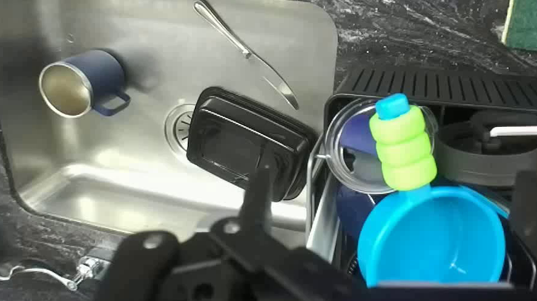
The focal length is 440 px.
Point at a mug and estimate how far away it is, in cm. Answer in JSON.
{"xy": [83, 80], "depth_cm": 71.3}
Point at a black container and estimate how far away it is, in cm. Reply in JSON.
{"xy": [247, 137], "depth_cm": 70.8}
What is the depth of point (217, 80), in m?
0.72
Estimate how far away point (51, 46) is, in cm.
76.7
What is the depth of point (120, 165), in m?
0.84
